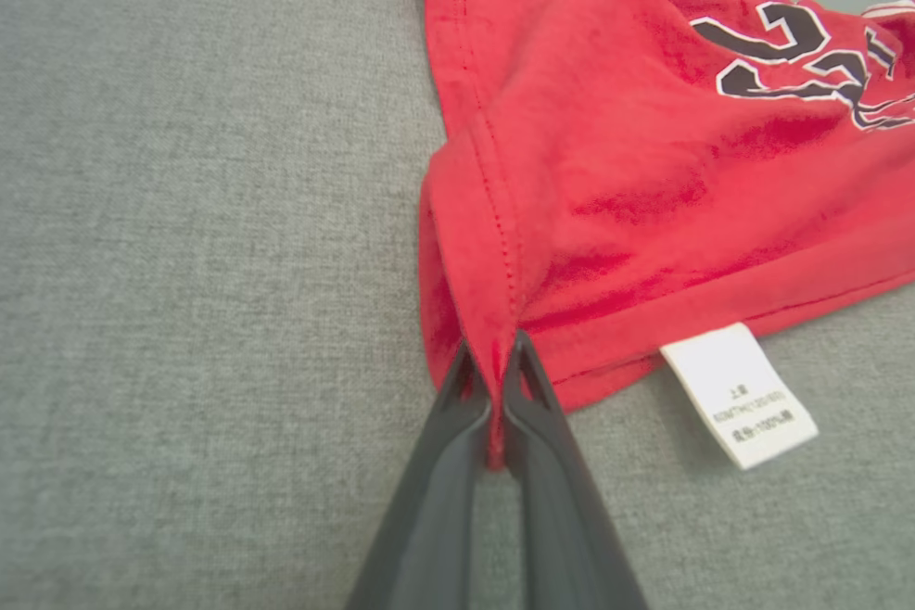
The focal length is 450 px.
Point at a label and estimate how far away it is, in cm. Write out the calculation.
Location: (737, 393)
Opposite edges: (698, 335), (782, 454)
Size in the image = √((782 − 698)² + (454 − 335)²) = 146 px
Real size ≈ 3.5 cm
Distance = focal length × real size ÷ size in the image = 450 × 3.5 ÷ 146 = 10.8 cm
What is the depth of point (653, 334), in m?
0.12
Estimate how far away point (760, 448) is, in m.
0.10
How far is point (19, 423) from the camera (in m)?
0.08
